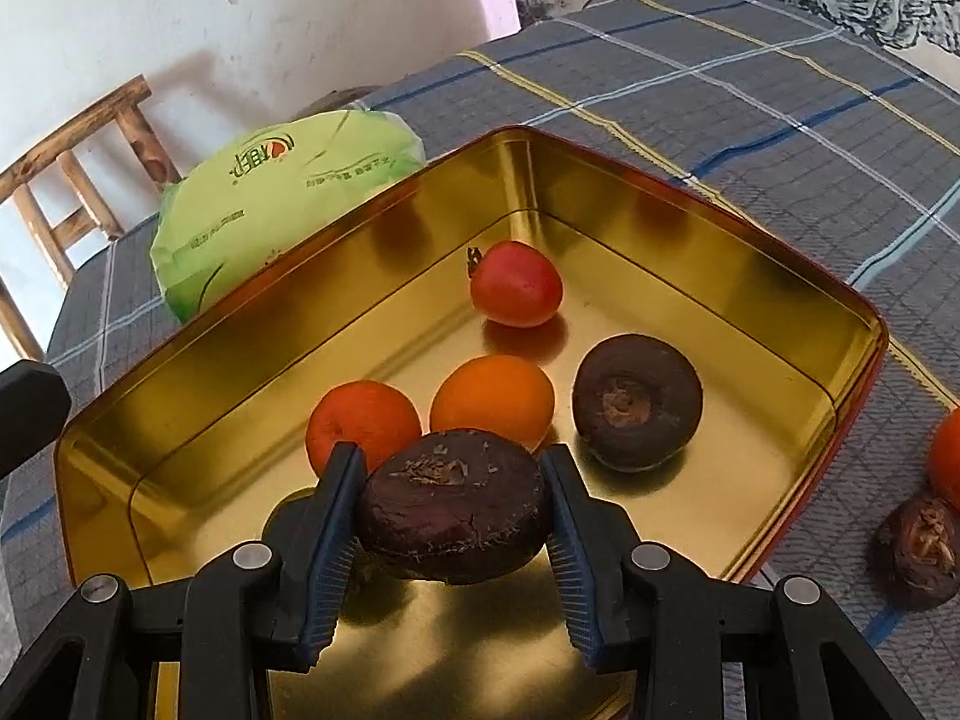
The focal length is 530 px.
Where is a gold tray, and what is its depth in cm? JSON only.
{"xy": [443, 697], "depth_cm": 12.3}
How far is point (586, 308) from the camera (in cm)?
20.6
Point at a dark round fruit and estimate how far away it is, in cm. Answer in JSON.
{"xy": [638, 394], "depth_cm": 14.7}
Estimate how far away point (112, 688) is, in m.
0.046
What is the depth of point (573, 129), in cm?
29.6
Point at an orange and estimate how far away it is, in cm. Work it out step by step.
Pixel: (500, 394)
Edges: (440, 386), (553, 409)
Size in the image = √((553 − 440)² + (409 − 386)²) = 115 px
Actual size ≈ 3.5 cm
Distance from the camera = focal length × actual size / size in the image = 530 × 3.5 / 115 = 16.1 cm
